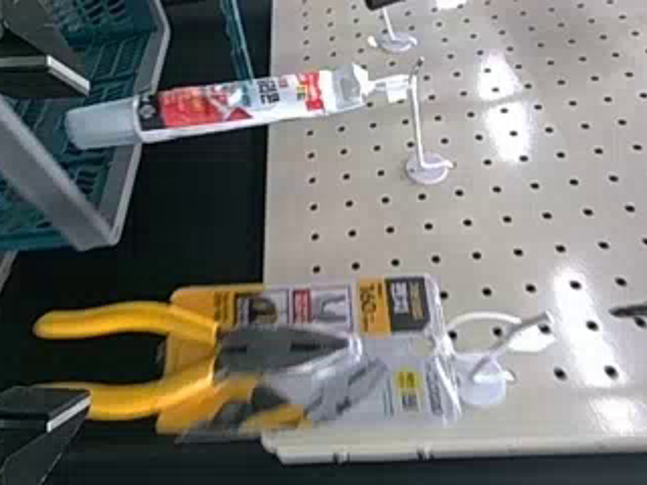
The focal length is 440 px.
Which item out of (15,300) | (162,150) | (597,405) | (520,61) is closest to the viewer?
(597,405)

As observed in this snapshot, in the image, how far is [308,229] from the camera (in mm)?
345

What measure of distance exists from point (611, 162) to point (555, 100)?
7.9 centimetres

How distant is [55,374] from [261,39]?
452 mm

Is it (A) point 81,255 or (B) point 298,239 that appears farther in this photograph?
(A) point 81,255

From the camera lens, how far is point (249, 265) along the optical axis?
397 millimetres

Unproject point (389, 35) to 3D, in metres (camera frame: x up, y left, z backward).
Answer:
(0.222, -0.069, -0.471)

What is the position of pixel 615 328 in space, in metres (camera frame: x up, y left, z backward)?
(-0.054, -0.182, -0.285)

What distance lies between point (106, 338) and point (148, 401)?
8.02 inches

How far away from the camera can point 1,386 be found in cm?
34.2

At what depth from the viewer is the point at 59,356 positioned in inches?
13.90

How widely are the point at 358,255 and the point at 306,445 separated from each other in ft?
0.444

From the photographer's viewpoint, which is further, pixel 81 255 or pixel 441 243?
pixel 81 255

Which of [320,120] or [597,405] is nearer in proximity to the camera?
[597,405]

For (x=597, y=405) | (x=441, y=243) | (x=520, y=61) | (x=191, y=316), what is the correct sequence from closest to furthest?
(x=191, y=316) < (x=597, y=405) < (x=441, y=243) < (x=520, y=61)

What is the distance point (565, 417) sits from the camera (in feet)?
0.854

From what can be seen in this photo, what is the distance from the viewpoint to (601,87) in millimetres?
402

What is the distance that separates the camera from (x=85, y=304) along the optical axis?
38.1cm

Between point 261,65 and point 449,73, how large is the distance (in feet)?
0.758

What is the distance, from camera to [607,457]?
0.888 ft

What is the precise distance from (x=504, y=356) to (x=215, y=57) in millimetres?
505

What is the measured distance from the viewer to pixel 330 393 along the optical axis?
0.196m

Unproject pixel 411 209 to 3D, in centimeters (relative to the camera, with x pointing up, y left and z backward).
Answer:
(2.6, -6.8, -34.7)
